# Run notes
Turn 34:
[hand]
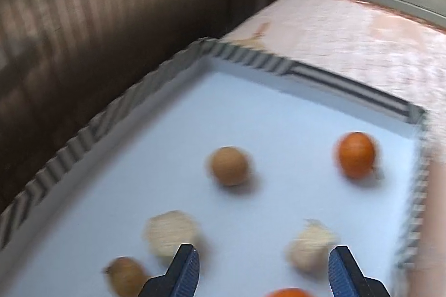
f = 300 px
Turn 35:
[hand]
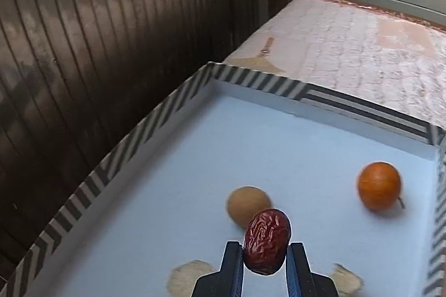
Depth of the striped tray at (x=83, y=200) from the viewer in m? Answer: 0.176m
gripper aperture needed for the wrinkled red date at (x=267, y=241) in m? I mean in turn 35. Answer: 0.018m
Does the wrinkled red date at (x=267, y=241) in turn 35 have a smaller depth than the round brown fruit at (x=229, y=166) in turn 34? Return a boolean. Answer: true
